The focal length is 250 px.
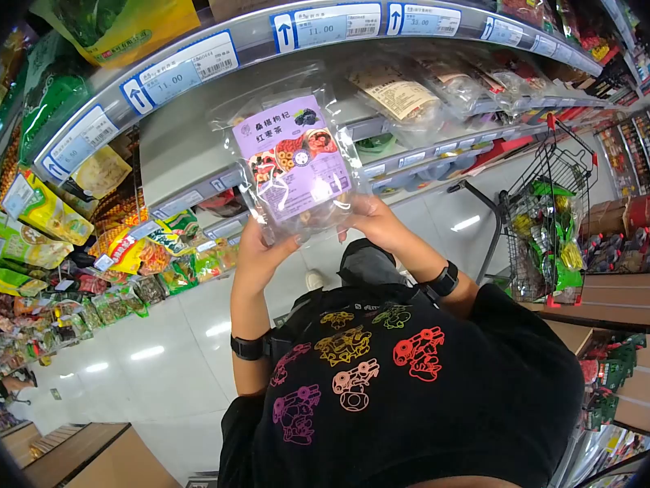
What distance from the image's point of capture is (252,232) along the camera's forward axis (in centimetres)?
29.2

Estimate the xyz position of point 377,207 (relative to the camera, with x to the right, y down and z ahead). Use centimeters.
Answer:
(6.9, -4.8, 32.3)

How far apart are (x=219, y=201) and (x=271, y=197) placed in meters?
0.264

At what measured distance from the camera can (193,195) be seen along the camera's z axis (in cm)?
36.9

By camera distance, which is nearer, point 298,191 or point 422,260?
point 298,191

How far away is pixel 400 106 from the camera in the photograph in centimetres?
32.5

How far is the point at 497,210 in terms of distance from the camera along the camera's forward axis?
1061 millimetres

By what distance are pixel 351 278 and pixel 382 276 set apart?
0.094 m

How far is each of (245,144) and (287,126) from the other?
5.3 cm

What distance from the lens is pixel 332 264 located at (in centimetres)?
129.5

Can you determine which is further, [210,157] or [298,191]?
[210,157]

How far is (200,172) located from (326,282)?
1077 mm

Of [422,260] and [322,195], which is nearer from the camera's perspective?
[322,195]

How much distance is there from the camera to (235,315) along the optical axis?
0.312 meters

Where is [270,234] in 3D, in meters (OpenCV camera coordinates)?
(-0.067, -0.012, 0.305)

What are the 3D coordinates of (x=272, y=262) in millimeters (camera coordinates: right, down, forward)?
(-61, 22, 287)

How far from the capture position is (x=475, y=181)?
4.511ft

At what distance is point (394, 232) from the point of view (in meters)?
0.325

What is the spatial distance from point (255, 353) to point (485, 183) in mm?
1687

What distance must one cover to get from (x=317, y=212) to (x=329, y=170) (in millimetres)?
51

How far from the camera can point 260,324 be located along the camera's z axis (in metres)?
0.326
